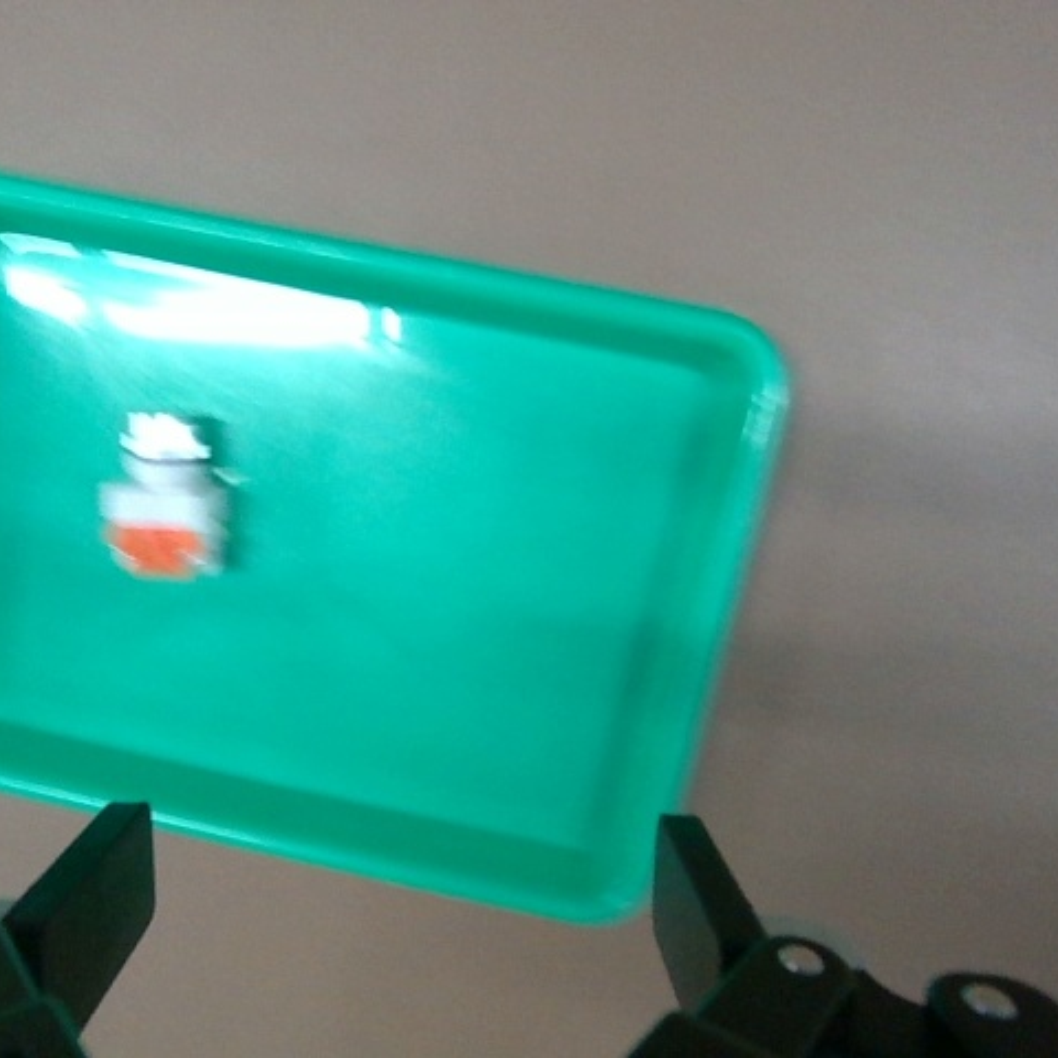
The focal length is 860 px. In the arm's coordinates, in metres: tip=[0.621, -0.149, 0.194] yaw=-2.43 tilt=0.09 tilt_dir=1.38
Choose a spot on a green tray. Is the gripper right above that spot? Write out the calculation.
Green tray: at (375, 607)
Where the gripper would land: (465, 621)
Offset right in the image ≈ -0.038 m
Offset up in the image ≈ 0.006 m
Image right, in the arm's axes = (cos(yaw), sin(yaw)) = (cos(-2.43), sin(-2.43)) = (-0.757, -0.653)
Image up, in the arm's axes = (-sin(yaw), cos(yaw)) = (0.653, -0.757)
Move = offset right × image right + offset up × image up = -0.038 × (-0.757, -0.653) + 0.006 × (0.653, -0.757) = (0.033, 0.020) m
Target = tip + move = (0.621, -0.149) + (0.033, 0.020) = (0.654, -0.129) m
Length of the move = √(0.033² + 0.020²) = 0.039 m
Lined up (within 0.02 m)? 0.039 ≥ 0.02, so no
